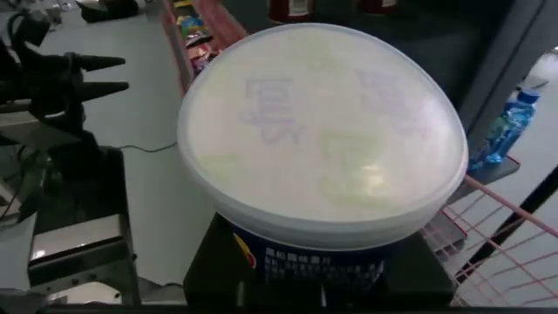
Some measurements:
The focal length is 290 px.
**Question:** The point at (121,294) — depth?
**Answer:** ~44.0 cm

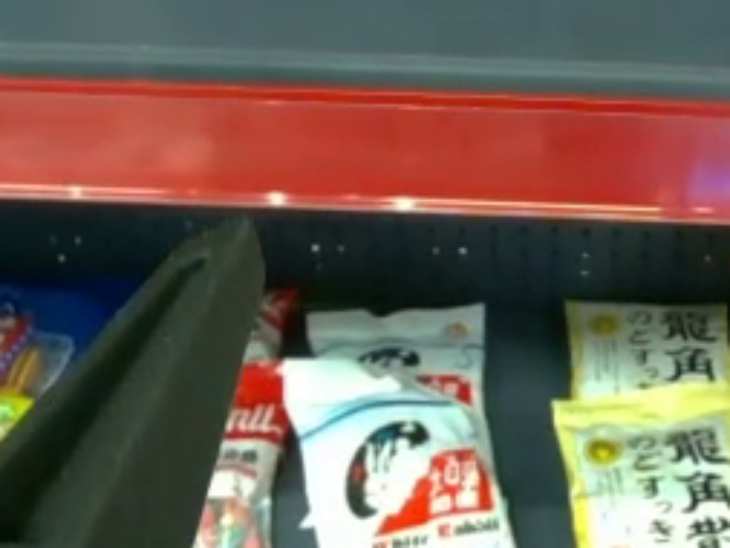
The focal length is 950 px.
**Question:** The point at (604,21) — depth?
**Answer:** ~32.6 cm

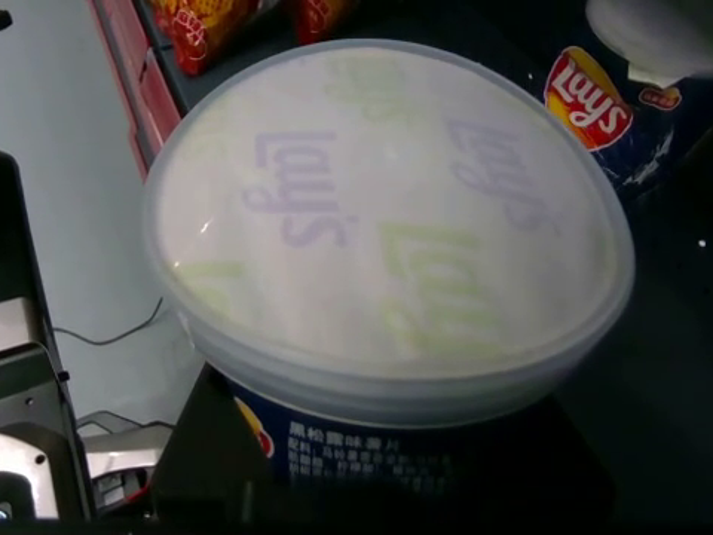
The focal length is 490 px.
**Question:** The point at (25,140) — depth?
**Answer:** ~142.4 cm

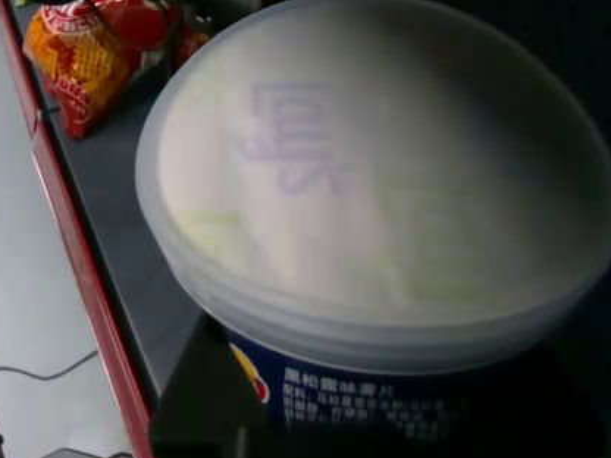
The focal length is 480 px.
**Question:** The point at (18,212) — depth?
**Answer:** ~141.2 cm

